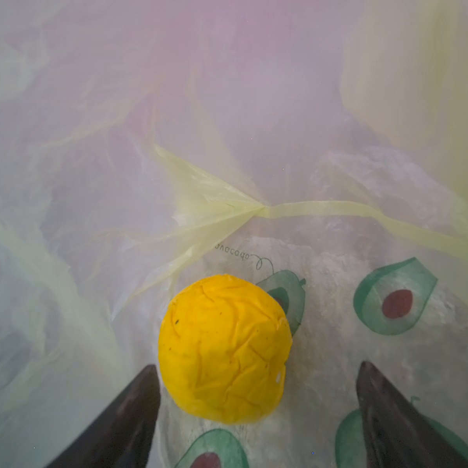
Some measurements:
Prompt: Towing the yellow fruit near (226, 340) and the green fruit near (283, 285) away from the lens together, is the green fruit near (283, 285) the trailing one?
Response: no

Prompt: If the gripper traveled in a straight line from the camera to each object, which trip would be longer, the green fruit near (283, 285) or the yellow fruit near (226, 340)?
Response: the green fruit

